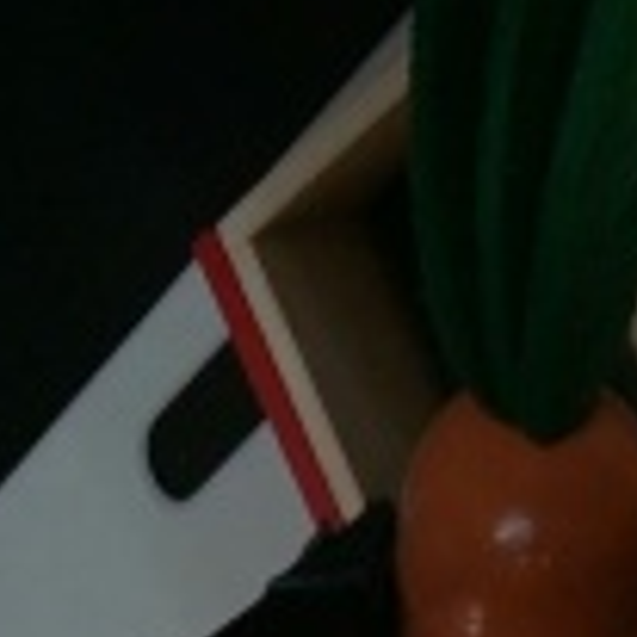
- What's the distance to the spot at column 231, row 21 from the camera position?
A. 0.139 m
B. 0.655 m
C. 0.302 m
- C
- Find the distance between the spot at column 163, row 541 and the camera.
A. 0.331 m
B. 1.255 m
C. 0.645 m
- A
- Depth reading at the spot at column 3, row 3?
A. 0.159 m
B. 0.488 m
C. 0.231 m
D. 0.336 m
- D
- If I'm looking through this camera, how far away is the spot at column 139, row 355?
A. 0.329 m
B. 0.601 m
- A
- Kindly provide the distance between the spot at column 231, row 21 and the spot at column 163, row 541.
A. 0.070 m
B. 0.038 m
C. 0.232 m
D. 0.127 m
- D
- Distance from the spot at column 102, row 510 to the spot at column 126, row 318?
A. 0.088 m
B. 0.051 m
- B
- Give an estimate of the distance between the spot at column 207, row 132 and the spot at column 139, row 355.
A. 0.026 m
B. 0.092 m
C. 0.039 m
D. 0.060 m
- D
